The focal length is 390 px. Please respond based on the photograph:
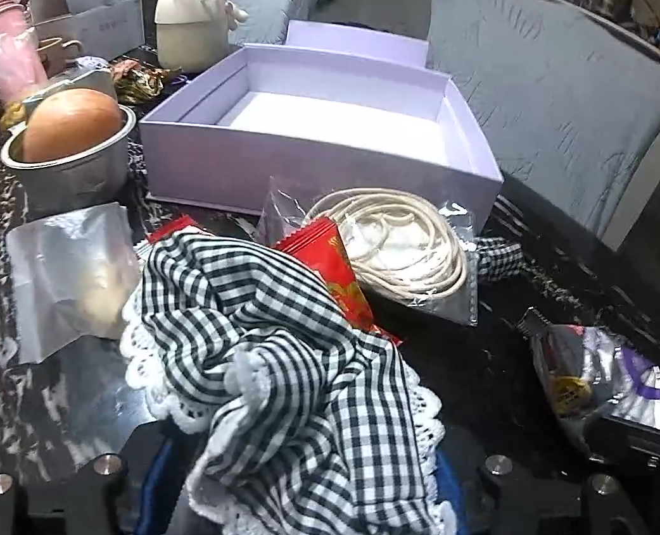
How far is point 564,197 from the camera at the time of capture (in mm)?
502

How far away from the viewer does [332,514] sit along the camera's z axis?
7.7 cm

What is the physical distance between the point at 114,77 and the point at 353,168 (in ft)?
1.059

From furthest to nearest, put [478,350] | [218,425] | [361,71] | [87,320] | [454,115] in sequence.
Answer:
[361,71], [454,115], [478,350], [87,320], [218,425]

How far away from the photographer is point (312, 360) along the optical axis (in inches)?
3.51

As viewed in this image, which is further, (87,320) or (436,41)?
(436,41)

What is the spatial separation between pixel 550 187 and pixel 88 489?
2.025ft

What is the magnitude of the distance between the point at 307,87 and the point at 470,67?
332 millimetres

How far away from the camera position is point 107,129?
203 mm

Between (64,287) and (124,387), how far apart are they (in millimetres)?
53

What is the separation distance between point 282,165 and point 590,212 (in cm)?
49.4

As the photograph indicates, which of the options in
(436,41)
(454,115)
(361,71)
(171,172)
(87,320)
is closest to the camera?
(87,320)

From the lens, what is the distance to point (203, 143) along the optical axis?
8.38 inches

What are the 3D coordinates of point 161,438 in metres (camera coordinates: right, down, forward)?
(-0.040, 0.041, 0.081)

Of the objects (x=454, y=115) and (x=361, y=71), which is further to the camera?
(x=361, y=71)

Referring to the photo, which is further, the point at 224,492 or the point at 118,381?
the point at 118,381

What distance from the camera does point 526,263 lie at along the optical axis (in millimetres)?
252

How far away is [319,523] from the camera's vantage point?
7.8 cm

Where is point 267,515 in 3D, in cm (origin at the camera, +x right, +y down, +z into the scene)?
(-1.5, 6.3, 8.4)

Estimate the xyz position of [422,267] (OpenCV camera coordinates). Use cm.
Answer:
(4.4, 0.0, 18.1)

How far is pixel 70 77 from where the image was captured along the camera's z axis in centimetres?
28.6

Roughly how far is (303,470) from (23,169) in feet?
0.735

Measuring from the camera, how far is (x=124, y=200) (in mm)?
243
